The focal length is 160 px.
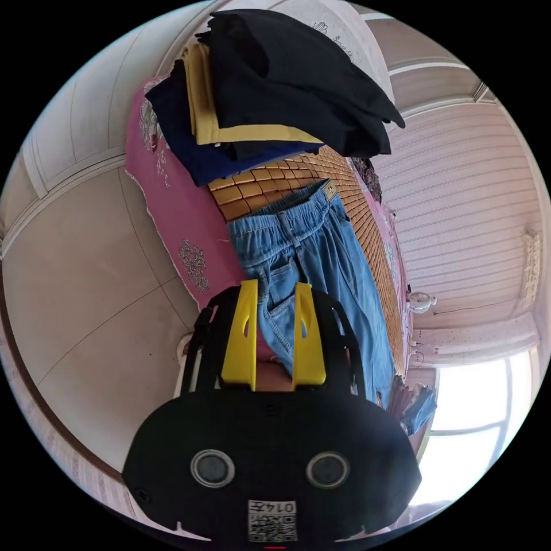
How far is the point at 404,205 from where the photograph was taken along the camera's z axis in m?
1.504

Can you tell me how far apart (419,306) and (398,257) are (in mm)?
537

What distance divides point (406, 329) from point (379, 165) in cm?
190.0

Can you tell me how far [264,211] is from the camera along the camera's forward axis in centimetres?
23.9

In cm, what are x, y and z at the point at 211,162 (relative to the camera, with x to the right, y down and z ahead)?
(-8.2, -14.6, 15.9)

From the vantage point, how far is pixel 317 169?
0.412 metres

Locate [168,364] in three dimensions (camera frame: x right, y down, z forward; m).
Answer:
(-0.449, 0.346, 0.522)

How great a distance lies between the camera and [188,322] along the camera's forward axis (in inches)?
24.32

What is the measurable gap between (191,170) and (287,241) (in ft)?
0.542

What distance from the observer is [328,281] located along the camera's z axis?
295 millimetres

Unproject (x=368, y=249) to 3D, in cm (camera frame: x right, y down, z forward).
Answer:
(36.8, -12.4, 58.3)

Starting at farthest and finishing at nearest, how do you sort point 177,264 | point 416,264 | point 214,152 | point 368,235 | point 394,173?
point 416,264 > point 394,173 > point 368,235 > point 177,264 > point 214,152

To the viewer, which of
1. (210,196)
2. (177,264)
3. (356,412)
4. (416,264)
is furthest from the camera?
(416,264)

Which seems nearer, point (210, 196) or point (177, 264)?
point (210, 196)

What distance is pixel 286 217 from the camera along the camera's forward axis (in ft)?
0.795

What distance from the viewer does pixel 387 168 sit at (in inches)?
54.86

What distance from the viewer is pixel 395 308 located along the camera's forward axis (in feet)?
2.793

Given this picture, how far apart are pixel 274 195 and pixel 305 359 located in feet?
0.899

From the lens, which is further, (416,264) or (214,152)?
(416,264)

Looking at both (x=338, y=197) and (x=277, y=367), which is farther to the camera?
(x=338, y=197)

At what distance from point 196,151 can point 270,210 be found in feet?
0.460

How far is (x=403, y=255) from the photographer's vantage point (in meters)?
1.798

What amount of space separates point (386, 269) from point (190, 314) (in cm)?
105.2
